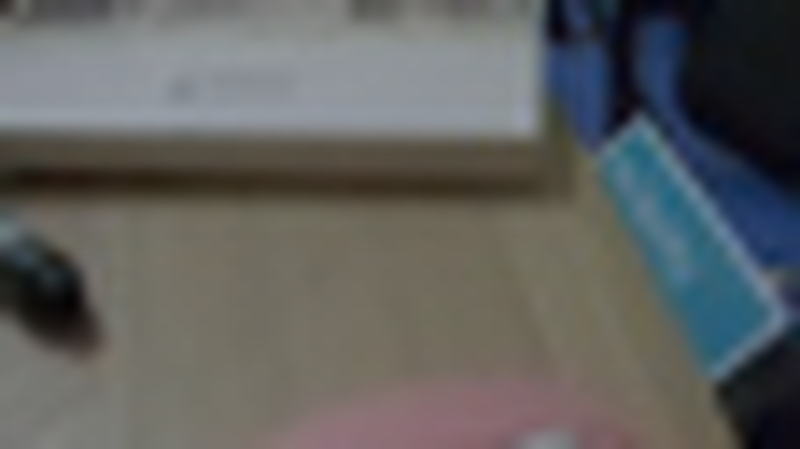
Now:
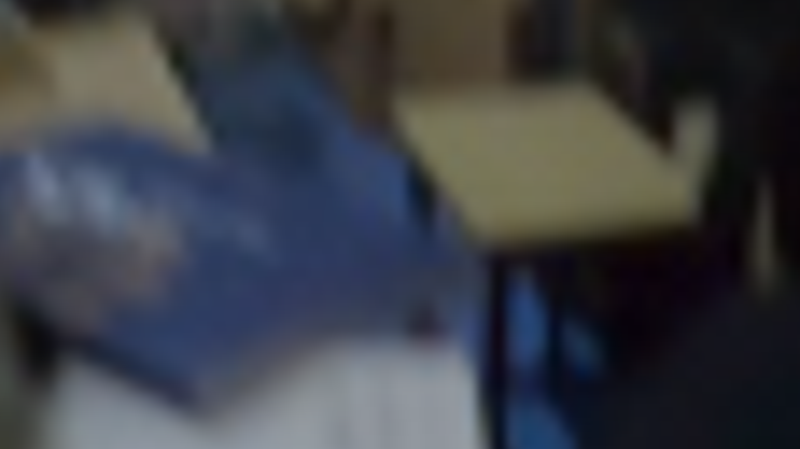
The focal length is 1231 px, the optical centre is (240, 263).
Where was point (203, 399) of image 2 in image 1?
out of view
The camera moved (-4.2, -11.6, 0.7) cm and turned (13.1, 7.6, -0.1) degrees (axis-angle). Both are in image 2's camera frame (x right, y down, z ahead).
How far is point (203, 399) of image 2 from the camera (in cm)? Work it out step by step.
Same point in image 1: out of view, so can't triangulate
Estimated depth ≈ 49.4 cm
